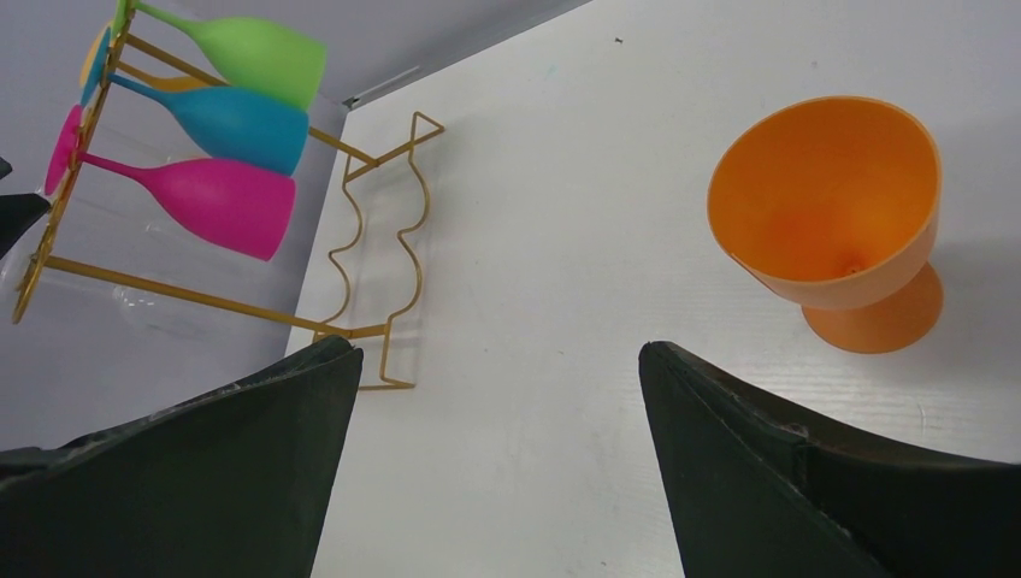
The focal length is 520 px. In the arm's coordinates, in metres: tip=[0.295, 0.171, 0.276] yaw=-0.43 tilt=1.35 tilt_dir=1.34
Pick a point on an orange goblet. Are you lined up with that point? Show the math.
Orange goblet: at (824, 187)
Where the gripper would land if it went straight down: (767, 438)
Gap right in the image ≈ 0.077 m
Gap up in the image ≈ 0.107 m
Image right, in the arm's axes = (cos(yaw), sin(yaw)) = (cos(-0.43), sin(-0.43)) = (0.909, -0.417)
Image up, in the arm's axes = (-sin(yaw), cos(yaw)) = (0.417, 0.909)
Move = gap right × image right + gap up × image up = 0.077 × (0.909, -0.417) + 0.107 × (0.417, 0.909) = (0.115, 0.065) m
Goal = tip + move = (0.295, 0.171) + (0.115, 0.065) = (0.410, 0.236) m
Length of the move = √(0.115² + 0.065²) = 0.132 m
Lined up (within 0.02 m)? 0.132 ≥ 0.02, so no
